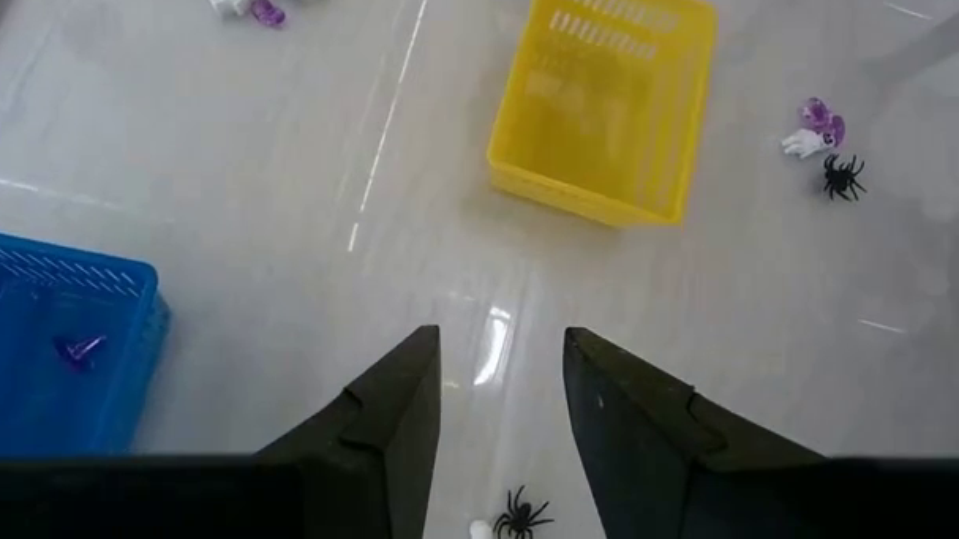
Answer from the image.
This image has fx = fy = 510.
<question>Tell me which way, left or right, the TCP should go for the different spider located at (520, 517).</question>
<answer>Right</answer>
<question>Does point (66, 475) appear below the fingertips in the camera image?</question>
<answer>Yes</answer>
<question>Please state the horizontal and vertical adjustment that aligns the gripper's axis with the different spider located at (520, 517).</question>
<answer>Right: 24 millimetres; down: 175 millimetres</answer>
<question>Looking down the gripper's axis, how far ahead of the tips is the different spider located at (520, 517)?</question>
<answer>121 millimetres</answer>
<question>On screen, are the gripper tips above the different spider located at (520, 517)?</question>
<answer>Yes</answer>
